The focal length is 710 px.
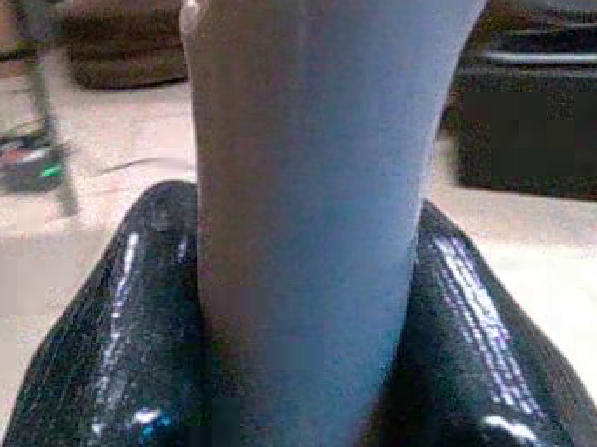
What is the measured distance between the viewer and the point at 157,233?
2.69 inches

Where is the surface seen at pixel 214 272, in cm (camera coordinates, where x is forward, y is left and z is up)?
(6.3, 0.8, -0.4)

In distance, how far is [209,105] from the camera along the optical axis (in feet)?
0.18

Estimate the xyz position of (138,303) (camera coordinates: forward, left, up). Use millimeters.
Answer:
(62, 14, -7)

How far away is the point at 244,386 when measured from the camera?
0.218ft

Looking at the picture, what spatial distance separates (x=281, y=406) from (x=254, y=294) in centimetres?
1.2

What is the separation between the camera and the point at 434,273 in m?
0.07

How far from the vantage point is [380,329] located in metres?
0.06

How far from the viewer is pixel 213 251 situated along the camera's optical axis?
62 millimetres

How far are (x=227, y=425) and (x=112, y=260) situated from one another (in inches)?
0.76

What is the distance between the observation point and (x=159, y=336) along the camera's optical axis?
61mm

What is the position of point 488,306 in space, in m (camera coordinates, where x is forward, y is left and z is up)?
(0.067, -0.017, -0.007)

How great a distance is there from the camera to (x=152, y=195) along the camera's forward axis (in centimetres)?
7.5

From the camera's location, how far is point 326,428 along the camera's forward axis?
0.07m

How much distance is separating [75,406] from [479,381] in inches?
1.29
